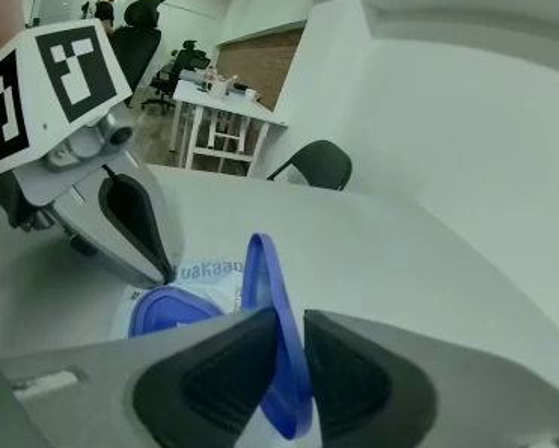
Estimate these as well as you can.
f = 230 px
Pixel 216,6 closer than 2000 millimetres to the lens?
Answer:
Nope.
What's the distance from my viewpoint to pixel 86,254? In mm, please. No need to be exact. Reply in plain English.
Answer:
It's about 137 millimetres away.
How far from pixel 247,79 is pixel 110,124? In mm, please. No need to be exact. Reply in plain English.
Answer:
The distance is about 2910 millimetres.
